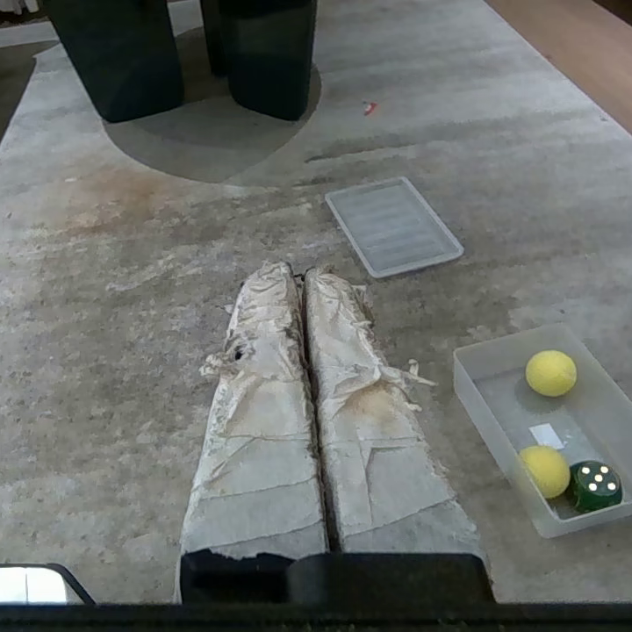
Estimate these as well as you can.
Prompt: The green die: how wide?
[A] 5.9 cm
[B] 55.2 cm
[C] 26.2 cm
[D] 12.4 cm
Response: A

Prompt: what depth is the tennis ball located at [549, 369] at
[A] 78.9 cm
[B] 41.8 cm
Response: A

Prompt: How far apart, point to point, are the tennis ball located at [549, 369] and the green die located at [596, 484]?
[A] 10.8 cm
[B] 17.2 cm
Response: B

